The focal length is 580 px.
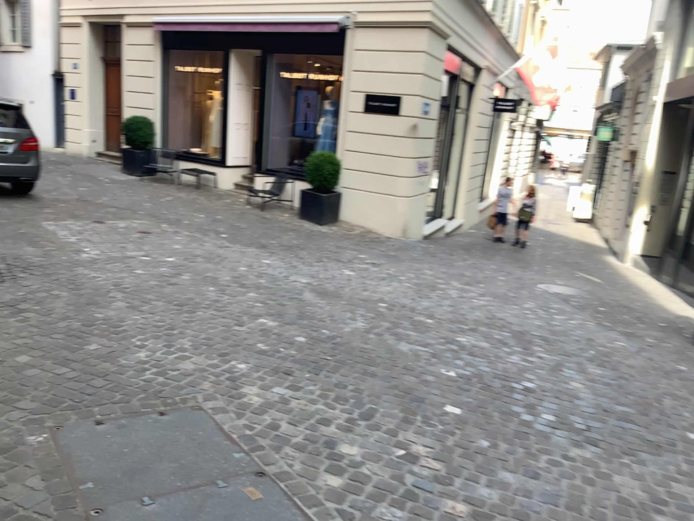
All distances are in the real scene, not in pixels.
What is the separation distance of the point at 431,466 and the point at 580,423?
1228 millimetres

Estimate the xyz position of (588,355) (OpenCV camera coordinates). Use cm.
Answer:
(210, 81, 492)

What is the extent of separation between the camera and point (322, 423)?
2.96m

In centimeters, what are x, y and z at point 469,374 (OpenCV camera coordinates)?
(88, 79, 400)

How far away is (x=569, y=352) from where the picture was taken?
4914 millimetres

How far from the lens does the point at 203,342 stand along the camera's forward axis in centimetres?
395

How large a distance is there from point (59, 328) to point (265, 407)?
1.71 metres

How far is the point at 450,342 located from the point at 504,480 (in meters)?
2.14

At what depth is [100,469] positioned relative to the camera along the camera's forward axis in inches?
91.0

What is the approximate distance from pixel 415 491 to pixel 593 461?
1080 millimetres

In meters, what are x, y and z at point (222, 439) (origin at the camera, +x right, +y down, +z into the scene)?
(-0.55, 0.83, 2.68)

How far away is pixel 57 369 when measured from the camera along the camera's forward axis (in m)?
3.22

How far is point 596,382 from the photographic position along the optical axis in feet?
13.8

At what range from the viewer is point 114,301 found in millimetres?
4621

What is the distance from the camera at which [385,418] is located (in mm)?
3121

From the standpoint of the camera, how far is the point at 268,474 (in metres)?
2.43

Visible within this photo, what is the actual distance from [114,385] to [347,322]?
2167mm
